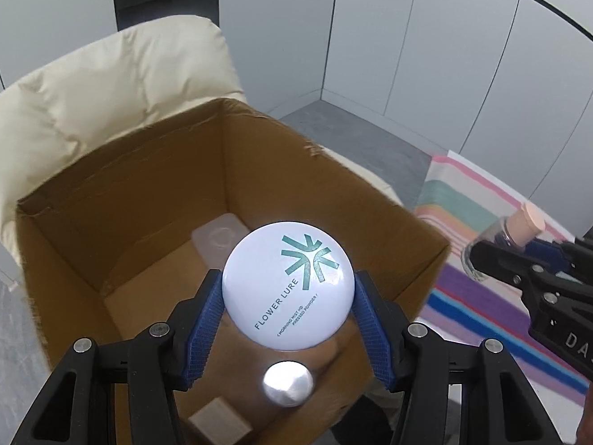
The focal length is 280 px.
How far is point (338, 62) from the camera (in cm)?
139.9
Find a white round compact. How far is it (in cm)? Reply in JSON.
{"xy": [288, 285], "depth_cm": 10.7}
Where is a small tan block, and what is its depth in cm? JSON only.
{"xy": [221, 424], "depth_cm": 21.0}
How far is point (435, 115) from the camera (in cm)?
118.6
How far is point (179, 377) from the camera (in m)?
0.060
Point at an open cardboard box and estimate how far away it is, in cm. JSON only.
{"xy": [65, 227], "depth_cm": 23.3}
